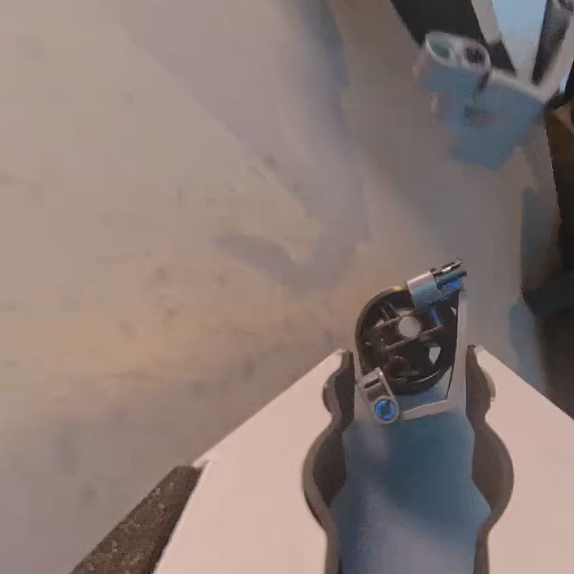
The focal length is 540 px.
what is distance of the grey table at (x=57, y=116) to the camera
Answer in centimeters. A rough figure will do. 16
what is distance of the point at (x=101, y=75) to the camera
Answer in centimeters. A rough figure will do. 17
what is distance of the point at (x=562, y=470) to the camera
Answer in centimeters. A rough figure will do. 8
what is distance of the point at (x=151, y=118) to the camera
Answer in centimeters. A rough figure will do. 17
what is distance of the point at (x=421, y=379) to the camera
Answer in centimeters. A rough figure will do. 14
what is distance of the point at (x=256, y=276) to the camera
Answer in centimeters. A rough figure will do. 17
